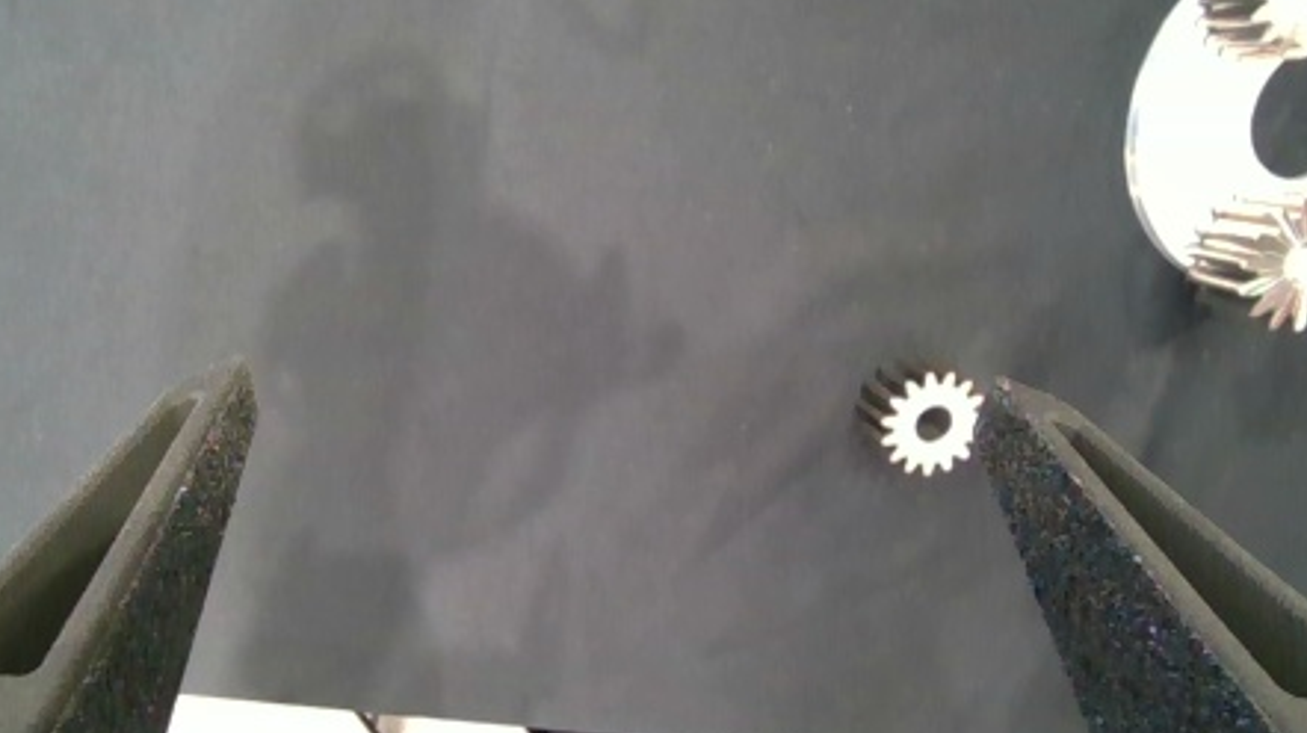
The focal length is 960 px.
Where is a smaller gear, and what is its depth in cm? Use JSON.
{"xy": [924, 403], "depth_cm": 36.8}
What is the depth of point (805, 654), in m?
0.426
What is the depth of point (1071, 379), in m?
0.397
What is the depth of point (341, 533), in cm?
38.6
